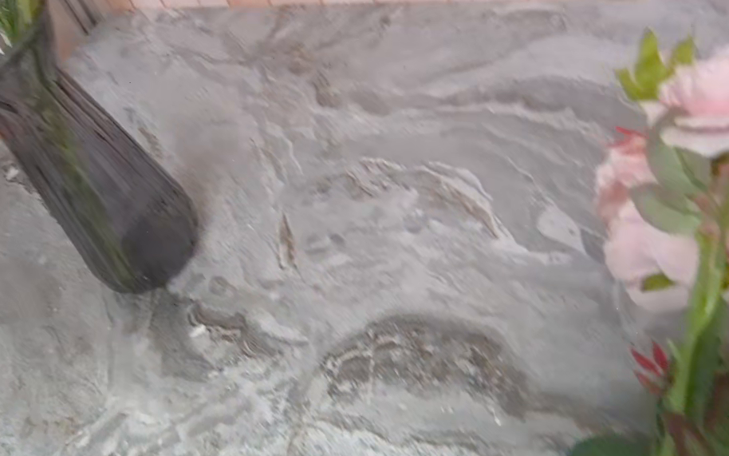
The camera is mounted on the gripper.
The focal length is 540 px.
Distance of pixel column 591, row 298 relative to pixel column 324, row 297 (inches)? -> 6.4
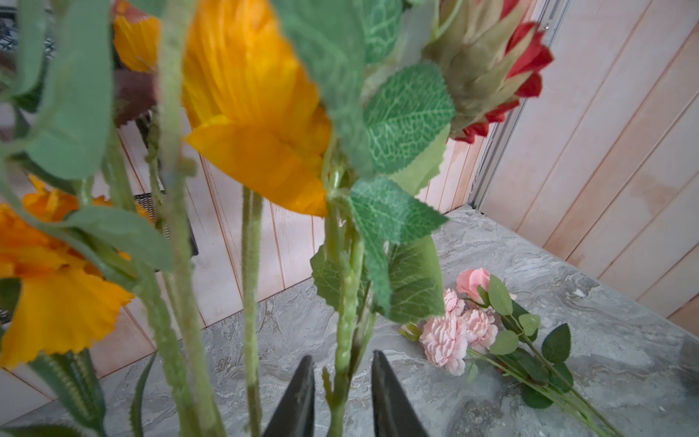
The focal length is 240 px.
Distance of pixel column 571, row 403 relative to pixel column 309, row 248 (inches)? -> 16.8
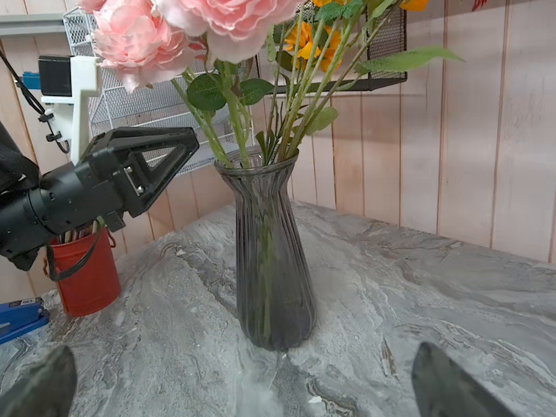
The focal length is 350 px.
Distance of pixel column 395, row 107 relative to pixel column 527, row 46 (inches)? -> 7.8
